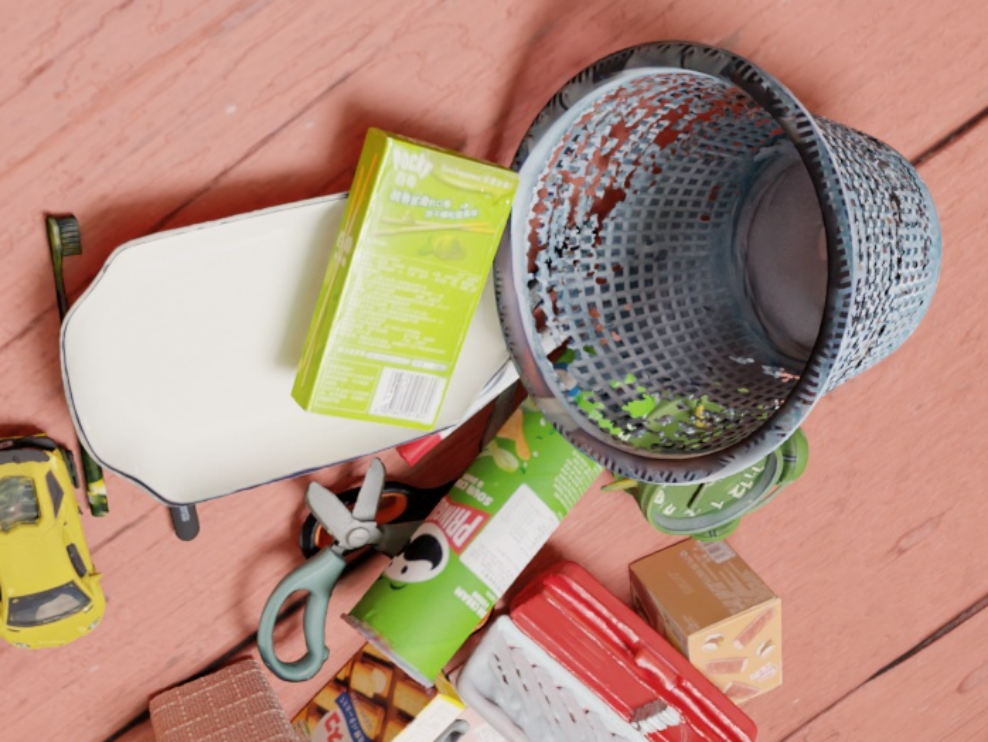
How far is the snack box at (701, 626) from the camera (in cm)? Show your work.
Edges: (653, 552), (779, 685)
Actual size ≈ 13.9 cm
Apparent size = sqrt((779 - 653)^2 + (685 - 552)^2) = 183 px
Focal length ≈ 1300 px
Depth = focal length * actual size / apparent size = 1300 * 13.9 / 183 = 98.7 cm
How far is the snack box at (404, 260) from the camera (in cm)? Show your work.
Edges: (444, 149), (360, 420)
Actual size ≈ 15.6 cm
Apparent size = sqrt((444 - 360)^2 + (420 - 149)^2) = 284 px
Depth = focal length * actual size / apparent size = 1300 * 15.6 / 284 = 71.4 cm
